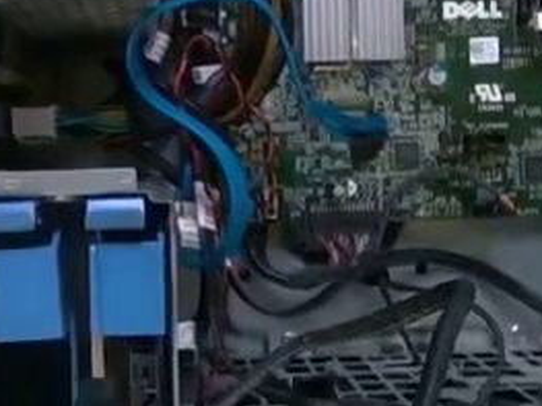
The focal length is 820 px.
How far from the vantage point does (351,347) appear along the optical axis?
1.215 ft

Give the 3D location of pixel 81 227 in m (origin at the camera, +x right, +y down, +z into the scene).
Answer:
(-0.055, 0.007, 0.235)

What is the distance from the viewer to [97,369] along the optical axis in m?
0.24

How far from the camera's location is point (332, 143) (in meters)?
0.37

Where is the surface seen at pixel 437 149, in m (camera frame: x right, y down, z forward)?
(0.073, -0.024, 0.380)

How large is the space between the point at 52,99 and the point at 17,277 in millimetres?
136

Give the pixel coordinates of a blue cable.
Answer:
(192, 124)

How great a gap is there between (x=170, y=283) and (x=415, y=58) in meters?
0.19

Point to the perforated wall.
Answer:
(409, 378)

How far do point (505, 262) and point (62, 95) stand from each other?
0.22 metres

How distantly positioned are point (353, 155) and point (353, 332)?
0.08 meters

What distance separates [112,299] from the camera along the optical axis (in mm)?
227

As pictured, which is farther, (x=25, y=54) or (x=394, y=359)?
(x=394, y=359)

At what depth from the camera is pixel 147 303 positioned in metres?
0.23

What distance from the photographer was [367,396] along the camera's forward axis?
32.7cm

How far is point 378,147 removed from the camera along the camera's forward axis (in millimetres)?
368

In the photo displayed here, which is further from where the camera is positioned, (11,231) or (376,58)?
(376,58)

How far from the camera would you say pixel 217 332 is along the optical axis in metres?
0.32
